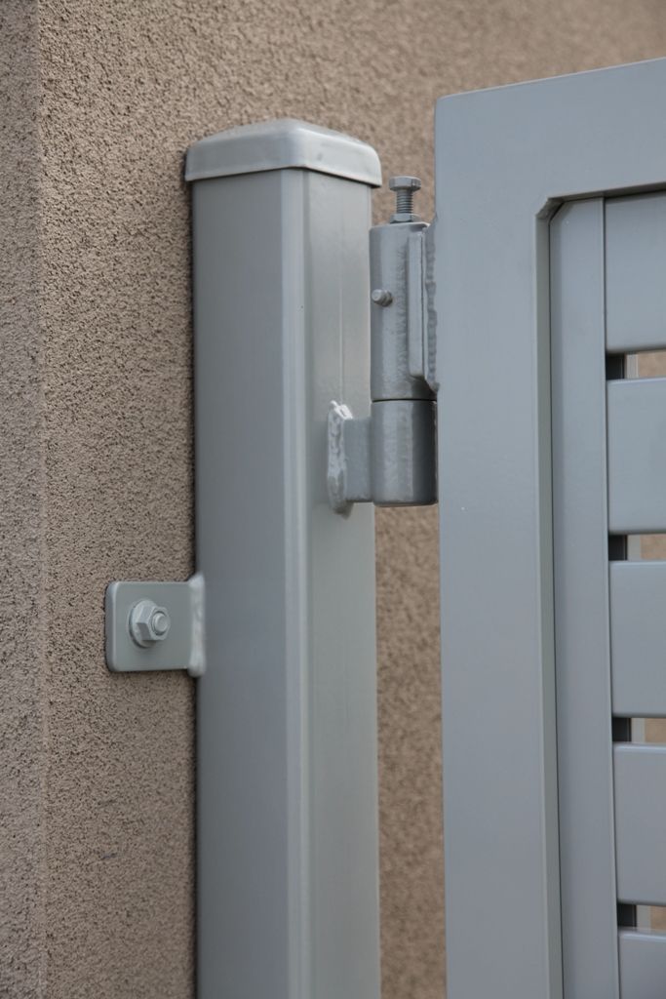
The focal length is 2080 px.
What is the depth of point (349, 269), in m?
0.970
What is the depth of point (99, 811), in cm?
90.4
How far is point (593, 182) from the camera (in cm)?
87.5
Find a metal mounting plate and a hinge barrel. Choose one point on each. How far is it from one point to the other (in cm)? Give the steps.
Metal mounting plate: at (178, 631), depth ≈ 94.4 cm
Hinge barrel: at (393, 387), depth ≈ 92.7 cm
Offset in the image plane ≈ 14.6 cm
Depth offset = 94.4 - 92.7 = 1.7 cm
Straight-line distance = √(offset in the image plane² + depth offset²) = √(14.6² + 1.7²) = 14.7 cm
